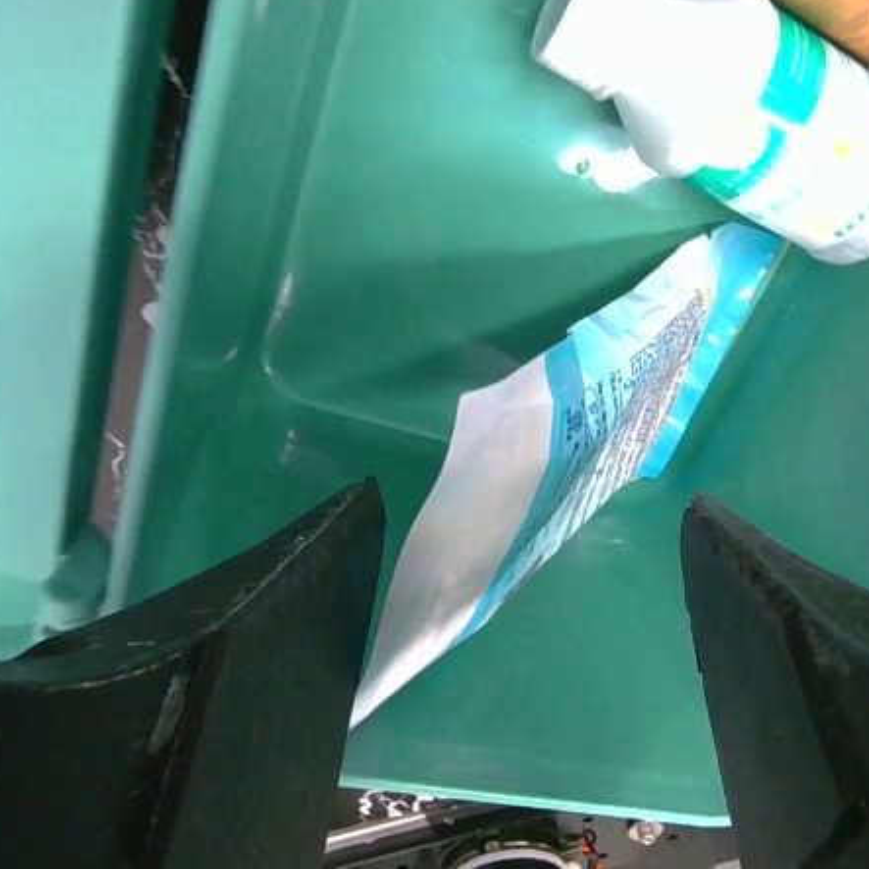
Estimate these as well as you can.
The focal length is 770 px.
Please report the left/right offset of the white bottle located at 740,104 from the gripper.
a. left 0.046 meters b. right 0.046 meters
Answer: b
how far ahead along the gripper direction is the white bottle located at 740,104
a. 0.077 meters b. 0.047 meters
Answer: a
